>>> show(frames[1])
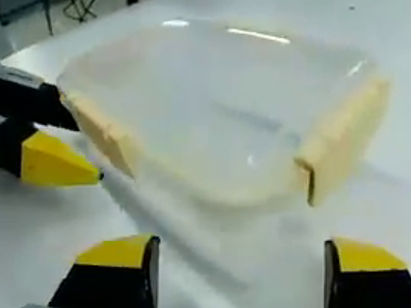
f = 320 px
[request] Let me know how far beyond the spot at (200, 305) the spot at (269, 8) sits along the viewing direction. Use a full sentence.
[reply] The depth offset of the spot at (269, 8) relative to the spot at (200, 305) is 33.4 cm.
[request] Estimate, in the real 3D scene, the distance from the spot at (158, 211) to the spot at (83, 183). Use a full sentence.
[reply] Going straight from the spot at (158, 211) to the spot at (83, 183) covers 4.7 cm.
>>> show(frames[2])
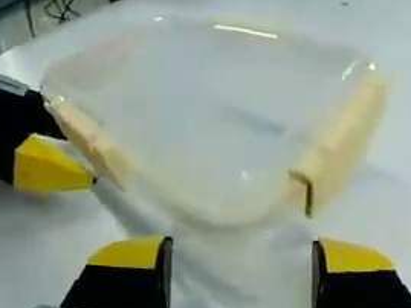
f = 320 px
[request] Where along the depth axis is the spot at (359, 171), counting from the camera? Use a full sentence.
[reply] The spot at (359, 171) appears at a camera distance of 17.1 cm.
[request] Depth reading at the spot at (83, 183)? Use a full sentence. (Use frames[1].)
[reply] The camera sees the spot at (83, 183) at a depth of 18.1 cm.
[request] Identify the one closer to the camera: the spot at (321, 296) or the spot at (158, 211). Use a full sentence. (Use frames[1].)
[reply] Of the spot at (321, 296) and the spot at (158, 211), nearest the camera position is the spot at (321, 296).
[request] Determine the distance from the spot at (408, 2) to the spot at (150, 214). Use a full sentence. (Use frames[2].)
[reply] The straight-line distance between the spot at (408, 2) and the spot at (150, 214) is 45.0 cm.
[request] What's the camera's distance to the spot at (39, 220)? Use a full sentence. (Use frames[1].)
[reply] The spot at (39, 220) appears at a camera distance of 19.4 cm.
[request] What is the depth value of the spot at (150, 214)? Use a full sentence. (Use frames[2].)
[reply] The distance from the camera to the spot at (150, 214) is 18.1 cm.
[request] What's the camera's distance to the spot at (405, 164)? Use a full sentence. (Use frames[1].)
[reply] Seen from the camera, the spot at (405, 164) lies at a depth of 17.0 cm.
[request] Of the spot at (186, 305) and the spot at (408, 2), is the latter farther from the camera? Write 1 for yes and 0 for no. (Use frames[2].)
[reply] 1
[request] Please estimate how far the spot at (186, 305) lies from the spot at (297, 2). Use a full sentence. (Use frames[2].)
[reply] The Euclidean distance from the spot at (186, 305) to the spot at (297, 2) measures 43.2 cm.
